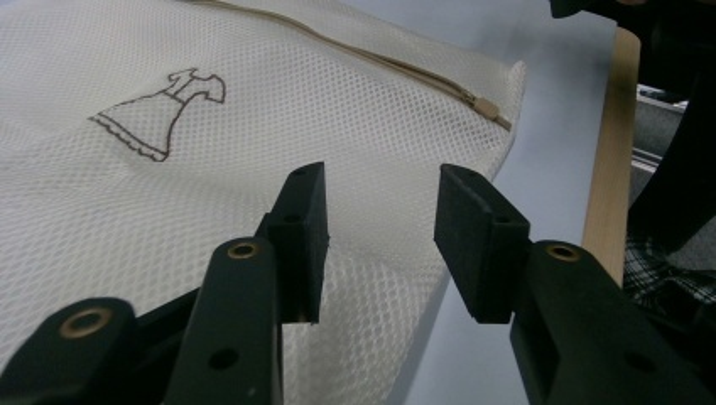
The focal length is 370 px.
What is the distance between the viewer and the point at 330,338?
0.129 m

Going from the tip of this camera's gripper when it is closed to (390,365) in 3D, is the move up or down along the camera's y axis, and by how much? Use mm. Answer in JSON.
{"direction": "down", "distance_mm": 57}

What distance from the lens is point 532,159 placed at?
0.239 m

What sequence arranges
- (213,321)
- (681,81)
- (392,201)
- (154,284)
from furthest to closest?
1. (681,81)
2. (392,201)
3. (154,284)
4. (213,321)

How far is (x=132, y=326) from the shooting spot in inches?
2.39

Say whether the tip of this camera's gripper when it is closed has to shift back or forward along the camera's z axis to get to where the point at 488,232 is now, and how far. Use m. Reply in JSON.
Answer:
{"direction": "back", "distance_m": 0.030}

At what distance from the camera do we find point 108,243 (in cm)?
14.5

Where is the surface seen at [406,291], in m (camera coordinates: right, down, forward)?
(0.020, 0.036, 0.149)

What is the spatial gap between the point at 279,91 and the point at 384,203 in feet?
0.361

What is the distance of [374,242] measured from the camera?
17.6 centimetres

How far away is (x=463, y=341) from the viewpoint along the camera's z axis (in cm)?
16.6

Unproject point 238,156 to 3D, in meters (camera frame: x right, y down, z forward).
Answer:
(-0.069, -0.027, 0.212)

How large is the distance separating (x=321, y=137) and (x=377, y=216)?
2.71 inches

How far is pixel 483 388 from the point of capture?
0.155m

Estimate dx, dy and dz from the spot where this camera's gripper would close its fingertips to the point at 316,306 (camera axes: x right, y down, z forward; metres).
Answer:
(-0.020, 0.023, -0.023)

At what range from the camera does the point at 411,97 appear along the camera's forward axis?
24.3cm

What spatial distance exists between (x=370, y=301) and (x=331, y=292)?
0.62 inches

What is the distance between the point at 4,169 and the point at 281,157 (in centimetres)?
13.1

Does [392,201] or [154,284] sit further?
[392,201]

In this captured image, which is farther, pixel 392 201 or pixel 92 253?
pixel 392 201

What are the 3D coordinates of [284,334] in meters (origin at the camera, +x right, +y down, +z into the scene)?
(-0.025, 0.045, 0.125)

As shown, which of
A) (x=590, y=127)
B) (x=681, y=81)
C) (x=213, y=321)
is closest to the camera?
(x=213, y=321)

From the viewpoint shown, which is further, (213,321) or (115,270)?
(115,270)

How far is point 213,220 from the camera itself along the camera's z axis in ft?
0.517

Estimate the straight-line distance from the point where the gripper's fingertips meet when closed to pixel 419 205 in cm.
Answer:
9.2

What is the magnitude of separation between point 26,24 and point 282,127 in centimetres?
22.9

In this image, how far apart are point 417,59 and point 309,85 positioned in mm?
86
